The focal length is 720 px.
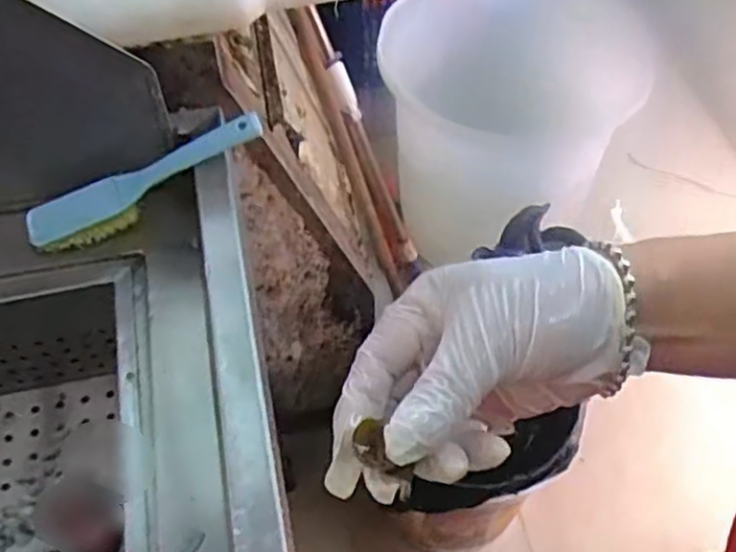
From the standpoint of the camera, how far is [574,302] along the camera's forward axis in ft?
0.90

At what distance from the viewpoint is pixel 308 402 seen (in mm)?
1145

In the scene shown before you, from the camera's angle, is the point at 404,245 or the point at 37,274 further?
the point at 404,245

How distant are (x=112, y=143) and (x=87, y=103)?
0.04 metres

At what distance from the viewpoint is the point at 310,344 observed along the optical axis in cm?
104.0

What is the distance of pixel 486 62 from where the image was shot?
1.51m

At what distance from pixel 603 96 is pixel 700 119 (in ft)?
0.90

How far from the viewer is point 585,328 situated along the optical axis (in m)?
0.28

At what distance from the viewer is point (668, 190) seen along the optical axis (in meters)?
1.70

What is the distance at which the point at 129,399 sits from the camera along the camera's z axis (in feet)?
1.88

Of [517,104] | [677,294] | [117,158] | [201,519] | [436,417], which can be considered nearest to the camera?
[436,417]

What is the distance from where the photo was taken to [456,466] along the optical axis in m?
0.27

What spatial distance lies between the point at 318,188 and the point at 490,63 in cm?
77.4

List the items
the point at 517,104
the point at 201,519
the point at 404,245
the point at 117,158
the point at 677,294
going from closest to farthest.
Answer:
the point at 677,294 → the point at 201,519 → the point at 117,158 → the point at 404,245 → the point at 517,104

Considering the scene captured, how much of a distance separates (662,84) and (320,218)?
1189mm

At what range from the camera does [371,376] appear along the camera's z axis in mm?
289

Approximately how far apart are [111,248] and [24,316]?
0.365 ft

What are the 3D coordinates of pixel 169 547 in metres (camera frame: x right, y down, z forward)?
(-0.137, 0.187, 0.500)

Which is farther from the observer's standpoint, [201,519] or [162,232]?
[162,232]

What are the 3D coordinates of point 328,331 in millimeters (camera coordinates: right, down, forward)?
(-55, 76, 1005)

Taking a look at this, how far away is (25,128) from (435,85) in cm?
102.1

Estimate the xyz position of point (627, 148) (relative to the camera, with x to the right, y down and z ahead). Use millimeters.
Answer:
(602, -297, 1683)

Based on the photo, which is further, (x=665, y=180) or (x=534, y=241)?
(x=665, y=180)
